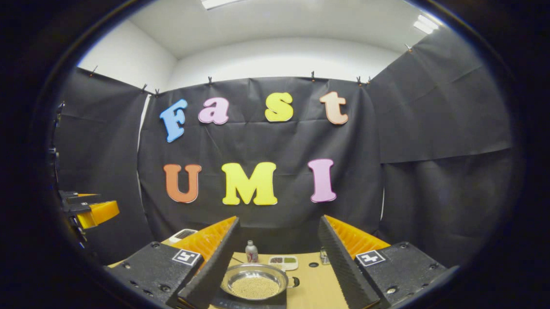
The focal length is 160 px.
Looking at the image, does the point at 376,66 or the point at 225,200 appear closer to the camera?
the point at 225,200

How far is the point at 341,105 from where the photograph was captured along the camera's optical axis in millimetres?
1102

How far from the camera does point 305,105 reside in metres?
1.128

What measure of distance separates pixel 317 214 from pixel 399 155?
678mm

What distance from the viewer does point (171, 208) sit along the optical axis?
927 mm

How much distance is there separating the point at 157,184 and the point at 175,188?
0.614 feet

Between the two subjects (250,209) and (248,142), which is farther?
(248,142)

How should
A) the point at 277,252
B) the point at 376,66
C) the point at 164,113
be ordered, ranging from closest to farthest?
the point at 277,252 < the point at 164,113 < the point at 376,66

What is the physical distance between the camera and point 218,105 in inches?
43.78

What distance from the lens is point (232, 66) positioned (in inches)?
70.11

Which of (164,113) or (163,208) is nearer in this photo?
(163,208)

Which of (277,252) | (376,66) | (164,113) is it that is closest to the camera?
(277,252)

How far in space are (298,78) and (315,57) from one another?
1.013 meters

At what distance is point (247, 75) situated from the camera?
4.218ft

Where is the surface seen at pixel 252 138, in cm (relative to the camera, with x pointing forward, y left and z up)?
(107.5, 15.3, 12.2)

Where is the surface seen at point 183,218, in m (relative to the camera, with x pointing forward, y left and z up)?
(0.921, 0.674, -0.520)

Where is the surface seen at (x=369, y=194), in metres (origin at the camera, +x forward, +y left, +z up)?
(0.874, -0.624, -0.295)

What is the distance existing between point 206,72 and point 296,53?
4.301 ft

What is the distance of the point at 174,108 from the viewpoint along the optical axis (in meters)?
1.105

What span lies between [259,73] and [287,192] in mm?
1204

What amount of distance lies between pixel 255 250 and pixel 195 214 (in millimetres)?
540

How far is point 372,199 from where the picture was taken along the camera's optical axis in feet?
2.813

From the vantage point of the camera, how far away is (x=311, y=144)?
1034 mm
